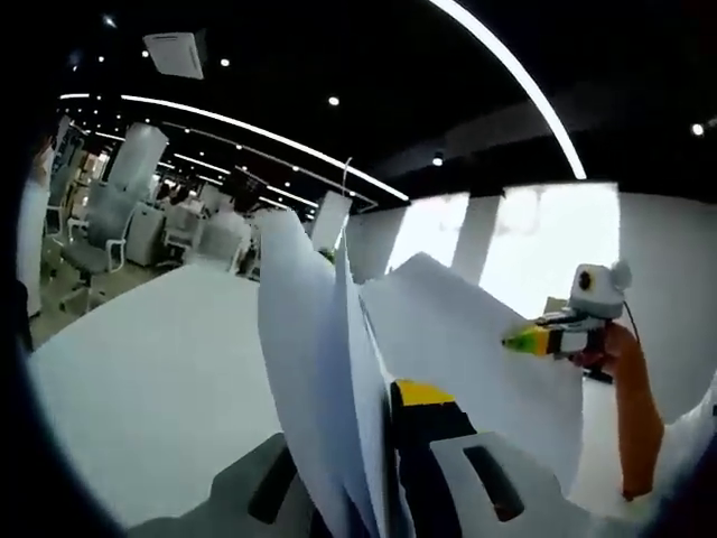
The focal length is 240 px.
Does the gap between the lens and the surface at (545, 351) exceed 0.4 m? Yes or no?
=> No
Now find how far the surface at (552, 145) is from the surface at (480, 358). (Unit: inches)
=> Approximately 110 in.
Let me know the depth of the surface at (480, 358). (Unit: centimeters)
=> Estimated at 20 cm.
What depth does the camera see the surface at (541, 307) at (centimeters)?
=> Somewhere near 209 cm.
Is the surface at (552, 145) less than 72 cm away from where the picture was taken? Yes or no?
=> No
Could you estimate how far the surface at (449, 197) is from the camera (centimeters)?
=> I'd estimate 391 cm.
